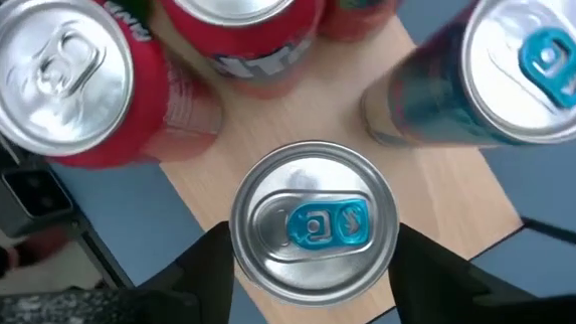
The red can located at <58, 82> - right of the hand or not? nope
Given the gripper's current pointing direction, how far ahead of the fingertips is the red can located at <58, 82> (meters)? Estimated 0.019 m.
Camera frame question: should the TCP go up or down to point at the red can located at <58, 82>? In the picture, up.
